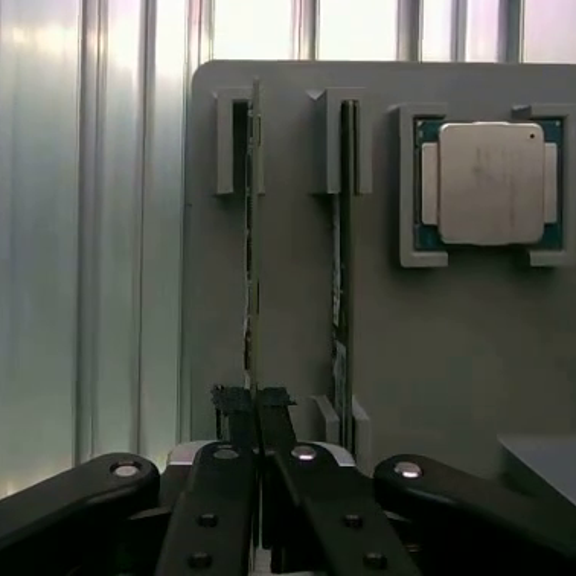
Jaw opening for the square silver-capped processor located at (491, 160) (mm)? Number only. 37
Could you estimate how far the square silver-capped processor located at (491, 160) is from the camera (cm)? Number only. 20.9
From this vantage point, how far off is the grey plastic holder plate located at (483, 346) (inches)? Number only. 8.8
